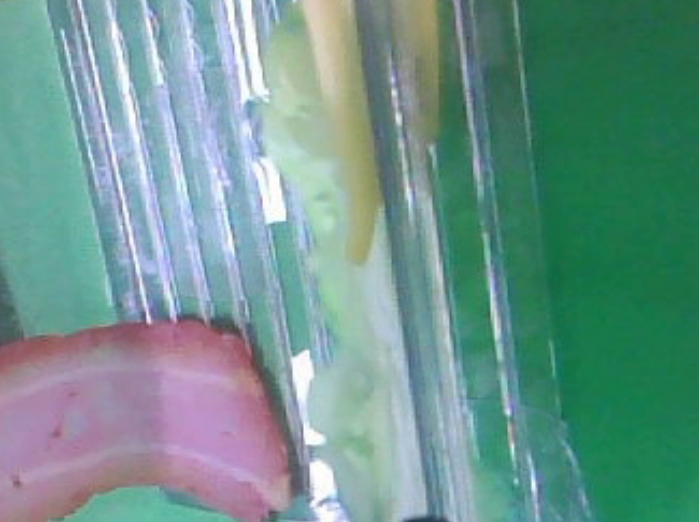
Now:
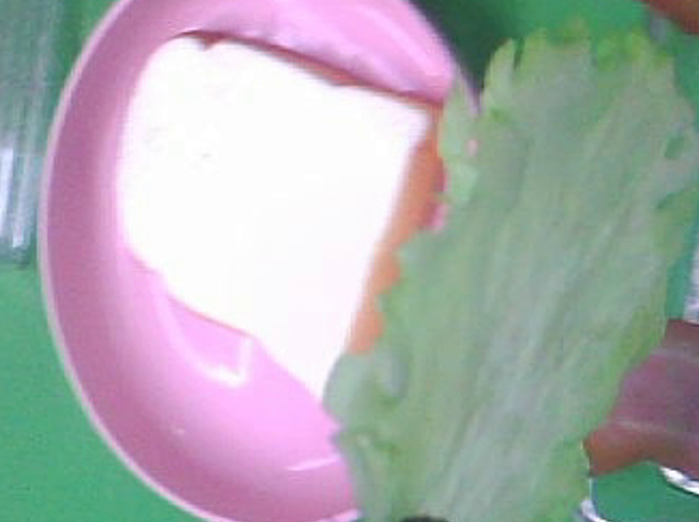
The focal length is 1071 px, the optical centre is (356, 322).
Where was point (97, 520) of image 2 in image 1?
out of view
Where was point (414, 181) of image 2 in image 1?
out of view
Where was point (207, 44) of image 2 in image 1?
out of view
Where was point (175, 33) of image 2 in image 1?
out of view
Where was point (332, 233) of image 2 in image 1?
out of view
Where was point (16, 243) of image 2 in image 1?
out of view
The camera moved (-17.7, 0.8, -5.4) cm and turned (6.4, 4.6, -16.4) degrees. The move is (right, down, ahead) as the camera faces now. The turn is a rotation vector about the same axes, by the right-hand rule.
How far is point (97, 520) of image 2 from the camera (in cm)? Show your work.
Same point in image 1: out of view, so can't triangulate
Depth ≈ 46.4 cm
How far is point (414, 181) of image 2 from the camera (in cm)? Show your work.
Same point in image 1: out of view, so can't triangulate
Depth ≈ 34.0 cm
